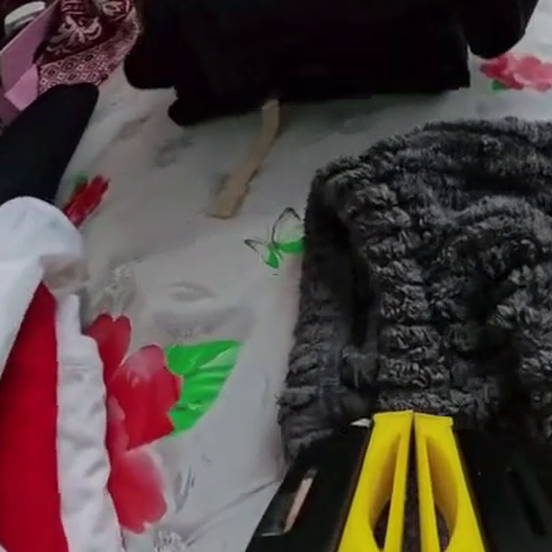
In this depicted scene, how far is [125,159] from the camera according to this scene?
0.57m

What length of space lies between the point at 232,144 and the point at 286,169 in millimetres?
100

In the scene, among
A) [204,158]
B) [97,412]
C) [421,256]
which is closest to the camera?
[421,256]

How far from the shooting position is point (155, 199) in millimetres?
476

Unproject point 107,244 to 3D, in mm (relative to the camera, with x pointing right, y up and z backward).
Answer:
(-205, 48, -476)

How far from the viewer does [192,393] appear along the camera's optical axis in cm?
32.1

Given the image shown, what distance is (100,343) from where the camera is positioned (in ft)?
1.31

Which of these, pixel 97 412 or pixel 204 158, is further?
pixel 204 158

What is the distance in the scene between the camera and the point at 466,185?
0.25 m

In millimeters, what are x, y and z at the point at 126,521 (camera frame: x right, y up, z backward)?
(-150, -196, -296)

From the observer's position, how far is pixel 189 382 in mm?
327

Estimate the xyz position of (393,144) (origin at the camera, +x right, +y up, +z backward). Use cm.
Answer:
(7.3, 9.4, -26.1)

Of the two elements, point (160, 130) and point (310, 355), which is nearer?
point (310, 355)

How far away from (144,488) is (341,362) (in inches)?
8.45

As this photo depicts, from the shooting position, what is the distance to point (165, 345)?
1.173 ft

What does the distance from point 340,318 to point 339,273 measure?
1.38 inches

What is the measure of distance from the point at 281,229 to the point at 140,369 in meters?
0.18

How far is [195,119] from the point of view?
518 millimetres

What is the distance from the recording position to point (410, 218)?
0.23 metres

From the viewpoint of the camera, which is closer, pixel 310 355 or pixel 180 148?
pixel 310 355

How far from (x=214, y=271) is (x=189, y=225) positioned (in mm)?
77

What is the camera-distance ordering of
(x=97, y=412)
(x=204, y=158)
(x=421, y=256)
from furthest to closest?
(x=204, y=158)
(x=97, y=412)
(x=421, y=256)

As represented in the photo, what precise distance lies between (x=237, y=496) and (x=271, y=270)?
0.614 ft
